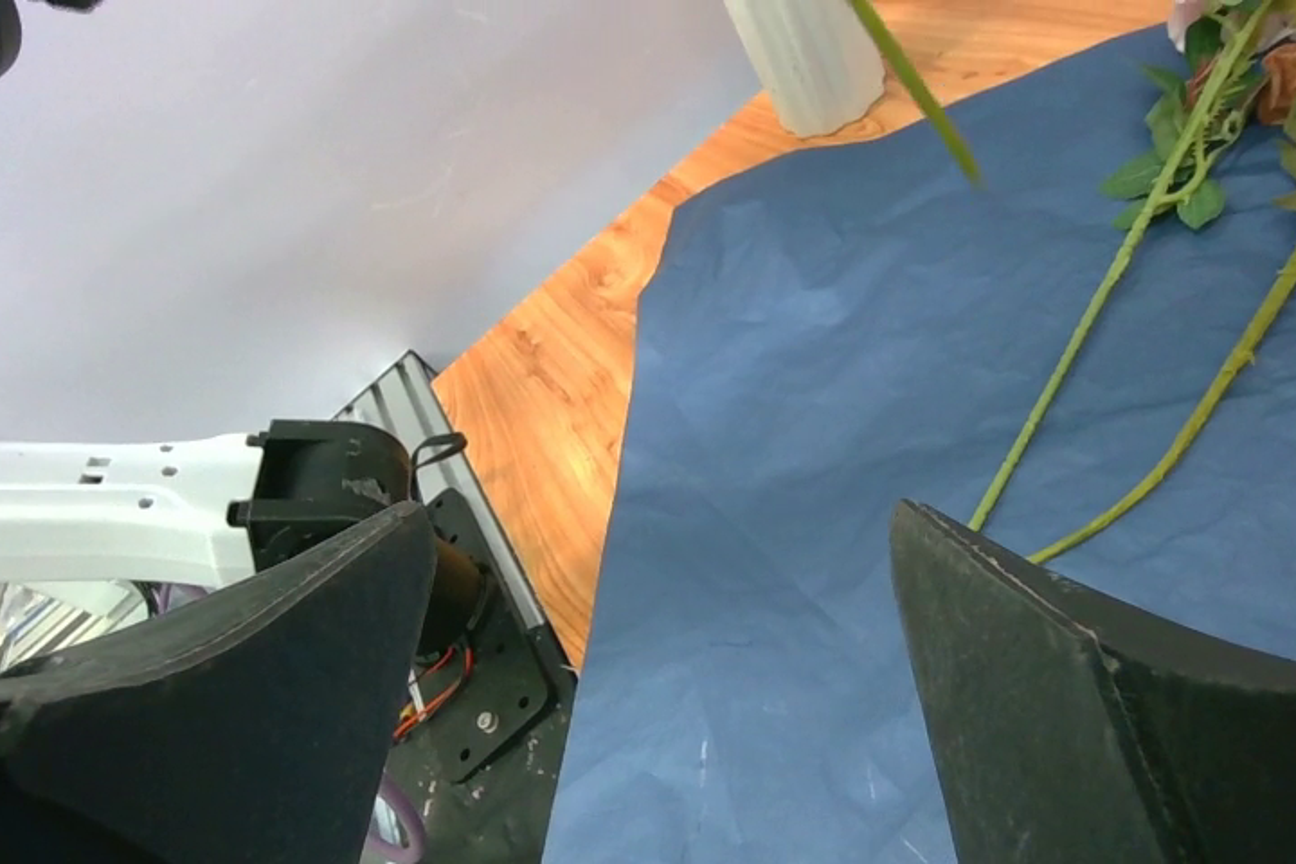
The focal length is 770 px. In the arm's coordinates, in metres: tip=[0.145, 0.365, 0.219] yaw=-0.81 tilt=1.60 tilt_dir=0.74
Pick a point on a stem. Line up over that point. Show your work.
Stem: pixel (1241, 45)
Spot straight below the gripper: (925, 802)
Offset right in the image ≈ 0.234 m
Offset up in the image ≈ 0.304 m
Image right, in the arm's axes = (cos(yaw), sin(yaw)) = (cos(-0.81), sin(-0.81)) = (0.689, -0.724)
Image up, in the arm's axes = (-sin(yaw), cos(yaw)) = (0.724, 0.689)
Move = offset right × image right + offset up × image up = 0.234 × (0.689, -0.724) + 0.304 × (0.724, 0.689) = (0.381, 0.040) m
Target = tip + move = (0.145, 0.365) + (0.381, 0.040) = (0.526, 0.405) m
Distance to move = √(0.381² + 0.040²) = 0.383 m
Lined up before the move (within 0.02 m)? 0.383 ≥ 0.02, so no
